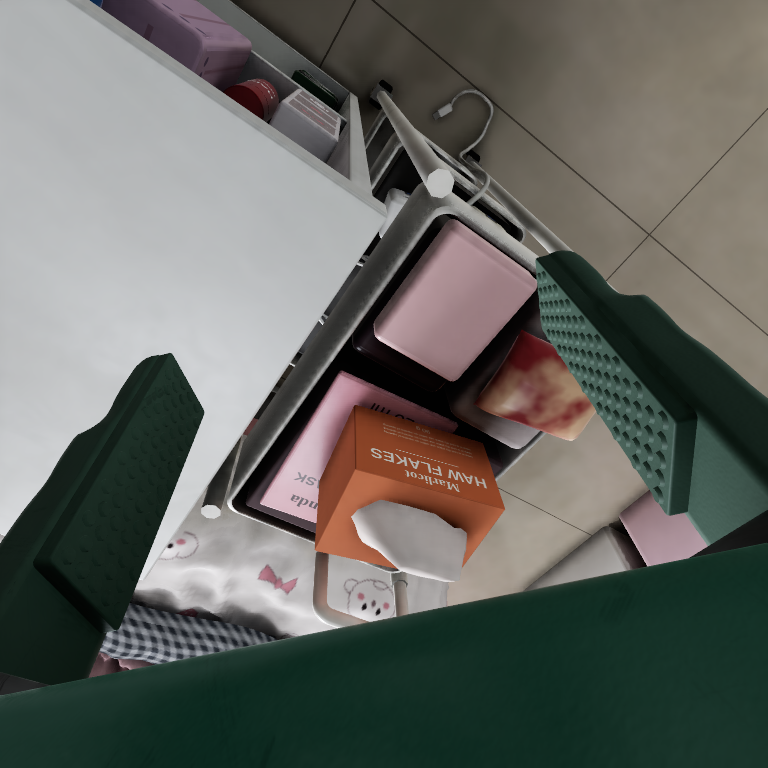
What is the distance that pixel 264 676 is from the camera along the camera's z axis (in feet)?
0.151

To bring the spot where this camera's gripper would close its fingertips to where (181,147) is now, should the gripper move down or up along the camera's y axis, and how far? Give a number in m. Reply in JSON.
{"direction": "up", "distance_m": 0.088}

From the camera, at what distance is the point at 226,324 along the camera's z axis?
0.266 meters

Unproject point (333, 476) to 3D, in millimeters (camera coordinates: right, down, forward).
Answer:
(-34, 62, 345)

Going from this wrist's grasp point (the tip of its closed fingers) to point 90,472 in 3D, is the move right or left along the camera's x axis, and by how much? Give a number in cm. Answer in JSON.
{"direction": "left", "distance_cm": 5.2}

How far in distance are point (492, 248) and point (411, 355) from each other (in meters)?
0.081

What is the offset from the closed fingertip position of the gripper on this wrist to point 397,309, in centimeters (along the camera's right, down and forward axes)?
(1.5, -3.2, 16.5)

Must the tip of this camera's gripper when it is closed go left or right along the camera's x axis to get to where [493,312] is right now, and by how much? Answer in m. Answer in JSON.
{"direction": "right", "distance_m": 0.074}

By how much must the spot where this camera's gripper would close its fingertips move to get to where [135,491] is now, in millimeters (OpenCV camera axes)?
(-46, 36, -34)

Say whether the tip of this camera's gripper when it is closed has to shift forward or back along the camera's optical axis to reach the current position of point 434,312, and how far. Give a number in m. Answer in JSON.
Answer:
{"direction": "forward", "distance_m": 0.166}

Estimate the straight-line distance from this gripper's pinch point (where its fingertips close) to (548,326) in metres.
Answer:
0.052

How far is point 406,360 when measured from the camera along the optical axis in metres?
0.354

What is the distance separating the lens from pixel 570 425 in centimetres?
33.5

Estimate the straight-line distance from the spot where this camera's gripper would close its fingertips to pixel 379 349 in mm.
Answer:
203

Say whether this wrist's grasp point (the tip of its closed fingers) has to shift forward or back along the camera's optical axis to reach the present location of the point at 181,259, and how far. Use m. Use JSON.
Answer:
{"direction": "forward", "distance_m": 0.101}

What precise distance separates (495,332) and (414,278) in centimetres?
6.2

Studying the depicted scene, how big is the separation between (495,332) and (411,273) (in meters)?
0.064

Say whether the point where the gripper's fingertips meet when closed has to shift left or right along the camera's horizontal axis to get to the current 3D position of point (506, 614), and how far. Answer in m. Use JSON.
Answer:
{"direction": "right", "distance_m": 0.018}

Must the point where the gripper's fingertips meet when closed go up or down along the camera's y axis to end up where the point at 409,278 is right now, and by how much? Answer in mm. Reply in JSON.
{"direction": "up", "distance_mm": 51}

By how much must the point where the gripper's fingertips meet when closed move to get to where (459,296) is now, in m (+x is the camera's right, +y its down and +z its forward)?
(0.052, -0.039, 0.161)
